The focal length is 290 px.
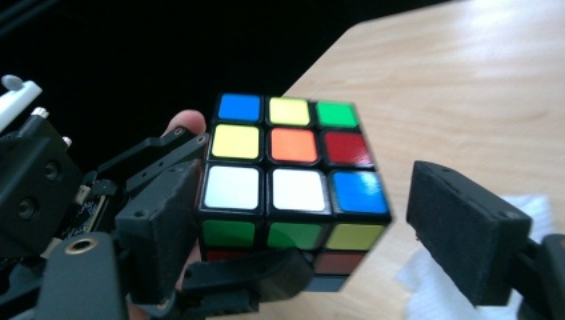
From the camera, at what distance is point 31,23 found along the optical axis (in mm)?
756

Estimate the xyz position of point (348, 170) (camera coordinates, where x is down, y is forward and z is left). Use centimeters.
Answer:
(0.3, 9.3, -2.1)

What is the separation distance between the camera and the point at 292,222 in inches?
3.17

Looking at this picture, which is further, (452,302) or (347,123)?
(452,302)

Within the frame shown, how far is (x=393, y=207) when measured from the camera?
24.6 centimetres

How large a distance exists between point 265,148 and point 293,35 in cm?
128.0

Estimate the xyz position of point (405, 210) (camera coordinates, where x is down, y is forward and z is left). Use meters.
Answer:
(0.041, 0.238, -0.102)

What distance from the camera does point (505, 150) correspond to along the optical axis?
228 mm

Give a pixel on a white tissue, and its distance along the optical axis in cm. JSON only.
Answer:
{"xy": [432, 286], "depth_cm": 18.9}

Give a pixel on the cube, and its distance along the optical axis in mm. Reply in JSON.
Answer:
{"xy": [293, 175], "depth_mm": 89}

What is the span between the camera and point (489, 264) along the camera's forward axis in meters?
0.065

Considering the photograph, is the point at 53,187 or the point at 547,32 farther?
the point at 547,32

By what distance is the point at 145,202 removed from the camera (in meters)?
0.068

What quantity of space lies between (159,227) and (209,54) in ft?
3.566

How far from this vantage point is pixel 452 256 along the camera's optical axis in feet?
0.251

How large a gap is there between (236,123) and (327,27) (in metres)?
1.412

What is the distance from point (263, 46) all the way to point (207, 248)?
118.9 cm

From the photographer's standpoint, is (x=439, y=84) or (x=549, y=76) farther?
(x=439, y=84)

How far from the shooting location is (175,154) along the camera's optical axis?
15.3 cm
